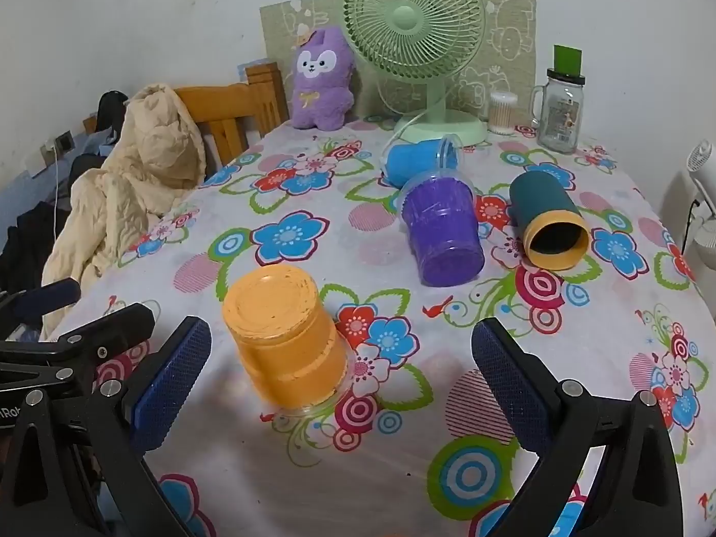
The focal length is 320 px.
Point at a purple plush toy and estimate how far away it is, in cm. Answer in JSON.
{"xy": [321, 97], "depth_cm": 57.7}
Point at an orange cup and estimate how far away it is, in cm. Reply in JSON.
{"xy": [292, 350], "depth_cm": 14.9}
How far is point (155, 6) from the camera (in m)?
0.624
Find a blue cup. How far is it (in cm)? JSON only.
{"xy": [407, 160], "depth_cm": 35.5}
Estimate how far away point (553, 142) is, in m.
0.438
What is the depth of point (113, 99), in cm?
77.2
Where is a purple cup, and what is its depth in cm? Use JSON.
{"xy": [435, 204], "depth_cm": 24.7}
